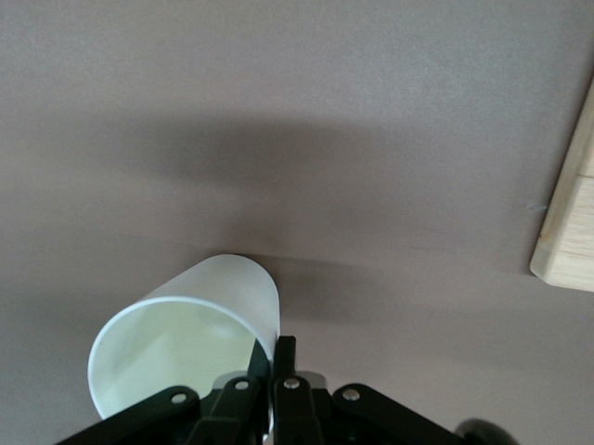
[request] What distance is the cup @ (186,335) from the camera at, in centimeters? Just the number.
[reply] 19.5
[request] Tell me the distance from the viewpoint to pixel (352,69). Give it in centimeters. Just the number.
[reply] 16.7
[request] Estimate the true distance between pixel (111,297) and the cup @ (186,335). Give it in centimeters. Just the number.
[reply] 5.8
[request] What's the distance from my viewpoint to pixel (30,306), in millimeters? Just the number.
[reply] 223
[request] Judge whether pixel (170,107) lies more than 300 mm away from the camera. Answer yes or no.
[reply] No
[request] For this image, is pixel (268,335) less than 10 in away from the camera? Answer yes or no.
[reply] Yes
